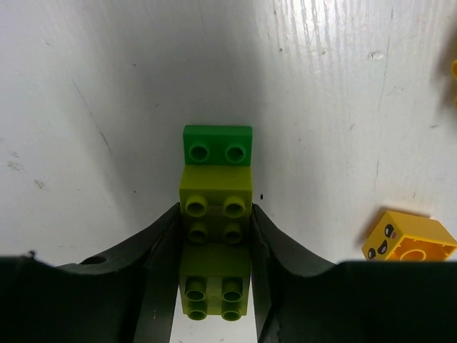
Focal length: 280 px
1. Trimming the picture strip by strip from its top, does the dark green brick at (210, 146) survive longer than the lime brick at (215, 269)?
no
2. If the photo is rotated 90 degrees clockwise, which ends up farther left: the yellow-green brick at (208, 186) or the lime brick at (215, 269)?
the lime brick
